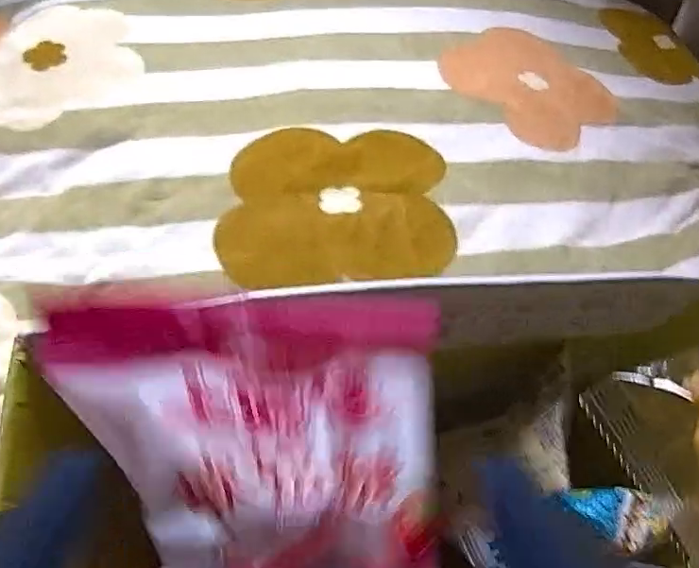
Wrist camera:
Q: Which is at less depth: the spot at (642, 32) or the green snack box located at (26, 425)?
A: Going with the green snack box located at (26, 425).
Q: Which is at less depth: the spot at (554, 363) or the spot at (40, 456)?
A: Going with the spot at (40, 456).
Q: Which is at less depth: the spot at (526, 285) or the spot at (688, 115)?
A: Going with the spot at (526, 285).
Q: Which is at less depth: the spot at (552, 95) or the spot at (467, 287)?
A: Going with the spot at (467, 287).
